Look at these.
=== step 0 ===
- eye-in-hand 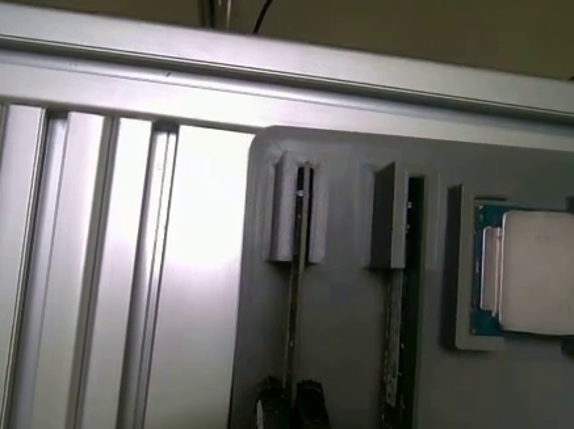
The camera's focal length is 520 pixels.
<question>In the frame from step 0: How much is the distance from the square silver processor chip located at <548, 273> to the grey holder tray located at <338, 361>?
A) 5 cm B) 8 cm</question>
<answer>B) 8 cm</answer>
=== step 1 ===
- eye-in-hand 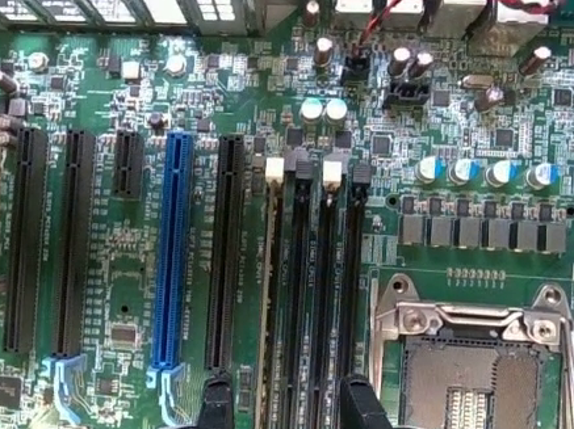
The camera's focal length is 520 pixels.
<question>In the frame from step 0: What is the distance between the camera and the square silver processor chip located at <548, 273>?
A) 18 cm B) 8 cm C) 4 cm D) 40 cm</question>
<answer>A) 18 cm</answer>
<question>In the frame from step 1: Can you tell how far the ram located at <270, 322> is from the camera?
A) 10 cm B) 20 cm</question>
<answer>B) 20 cm</answer>
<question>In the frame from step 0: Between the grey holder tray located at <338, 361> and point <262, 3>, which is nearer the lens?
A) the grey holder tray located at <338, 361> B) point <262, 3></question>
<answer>A) the grey holder tray located at <338, 361></answer>
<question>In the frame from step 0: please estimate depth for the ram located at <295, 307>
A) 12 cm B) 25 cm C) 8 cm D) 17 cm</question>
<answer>D) 17 cm</answer>
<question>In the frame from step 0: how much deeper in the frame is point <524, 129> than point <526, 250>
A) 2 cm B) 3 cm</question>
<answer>B) 3 cm</answer>
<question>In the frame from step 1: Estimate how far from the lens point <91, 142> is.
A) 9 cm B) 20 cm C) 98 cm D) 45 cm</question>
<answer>B) 20 cm</answer>
